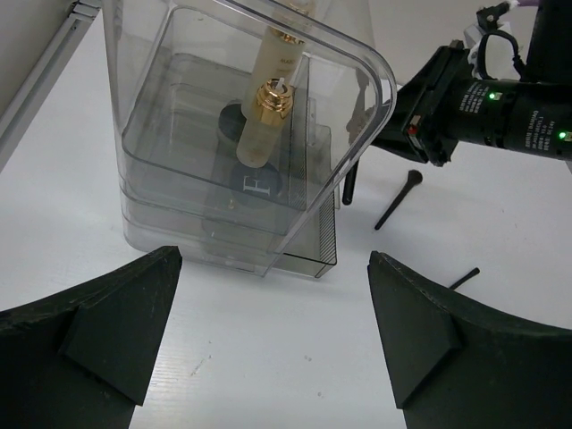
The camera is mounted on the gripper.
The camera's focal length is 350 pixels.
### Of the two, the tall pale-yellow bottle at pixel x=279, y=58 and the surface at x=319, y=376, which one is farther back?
the surface at x=319, y=376

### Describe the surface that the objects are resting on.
The objects are on a plain white, smooth tabletop.

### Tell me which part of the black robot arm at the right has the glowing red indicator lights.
None; its glowing lights are green.

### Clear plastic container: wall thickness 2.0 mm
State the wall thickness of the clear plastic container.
2.0 mm

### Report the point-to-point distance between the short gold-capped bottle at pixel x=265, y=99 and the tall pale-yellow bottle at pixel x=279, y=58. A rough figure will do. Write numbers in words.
forty-eight millimetres

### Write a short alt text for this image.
A clear plastic container with a frosted, gold-topped bottle showing sits on a table near a black robot arm.

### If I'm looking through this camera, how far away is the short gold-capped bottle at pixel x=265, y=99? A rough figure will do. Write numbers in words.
three hundred thirty-five millimetres

